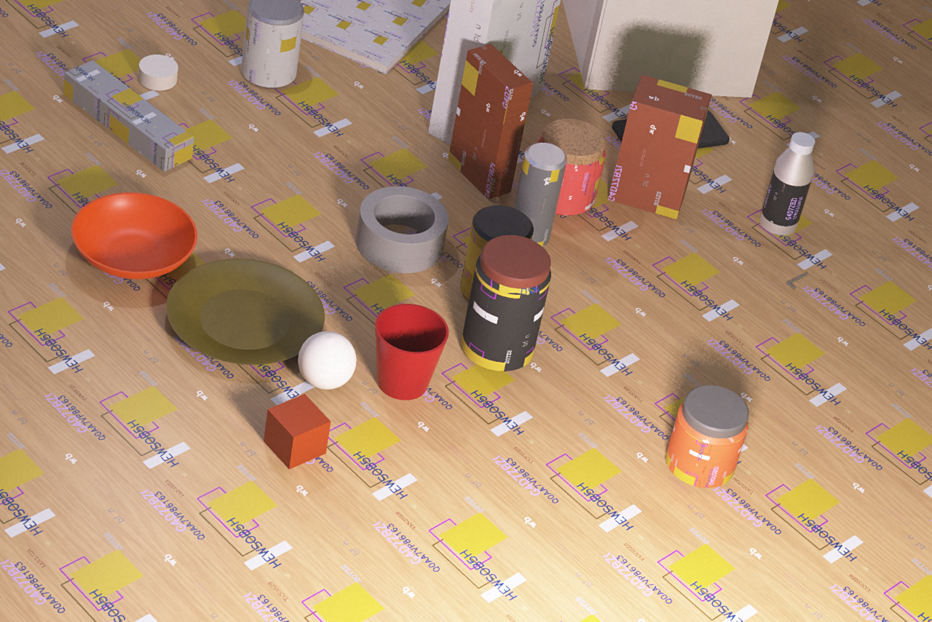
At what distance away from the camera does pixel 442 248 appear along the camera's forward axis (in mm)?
2937

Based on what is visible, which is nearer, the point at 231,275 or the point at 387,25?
the point at 231,275

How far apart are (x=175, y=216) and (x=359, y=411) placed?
0.366m

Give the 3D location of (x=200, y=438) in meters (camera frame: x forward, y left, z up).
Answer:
(2.653, 0.296, -0.142)

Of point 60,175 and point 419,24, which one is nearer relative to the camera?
point 60,175

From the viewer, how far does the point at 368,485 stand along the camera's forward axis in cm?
263.8

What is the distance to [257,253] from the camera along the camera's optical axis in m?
2.903

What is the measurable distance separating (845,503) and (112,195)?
95.0 centimetres

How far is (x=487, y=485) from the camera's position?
8.744 feet

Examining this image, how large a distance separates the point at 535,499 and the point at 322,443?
0.808 ft

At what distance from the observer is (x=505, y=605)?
2535mm

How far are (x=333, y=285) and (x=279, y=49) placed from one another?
15.58 inches

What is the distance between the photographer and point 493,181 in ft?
9.940

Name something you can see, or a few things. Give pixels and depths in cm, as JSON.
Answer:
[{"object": "jar", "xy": [506, 303], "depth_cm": 273.1}]

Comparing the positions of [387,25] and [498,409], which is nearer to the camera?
[498,409]

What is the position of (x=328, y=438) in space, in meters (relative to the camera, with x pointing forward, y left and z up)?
(2.649, 0.154, -0.142)

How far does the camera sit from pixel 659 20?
3198mm

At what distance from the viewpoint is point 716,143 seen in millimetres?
3203
